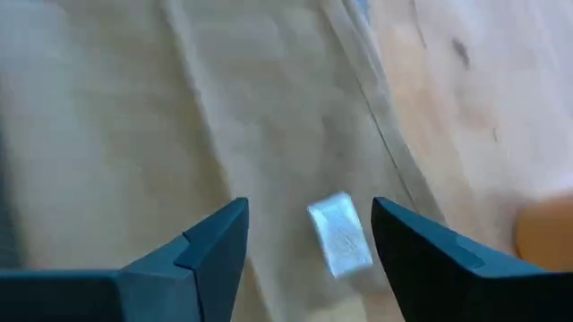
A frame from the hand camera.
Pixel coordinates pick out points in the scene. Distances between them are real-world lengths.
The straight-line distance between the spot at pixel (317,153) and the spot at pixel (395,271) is 103 millimeters.
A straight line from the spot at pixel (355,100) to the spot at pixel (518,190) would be 125 millimeters long.
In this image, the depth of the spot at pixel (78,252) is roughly 161 millimeters.
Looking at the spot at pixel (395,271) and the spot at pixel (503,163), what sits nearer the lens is the spot at pixel (395,271).
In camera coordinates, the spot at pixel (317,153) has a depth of 181 millimeters.
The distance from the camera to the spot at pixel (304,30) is 195 millimeters.
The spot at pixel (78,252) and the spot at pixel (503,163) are 271 millimeters apart.
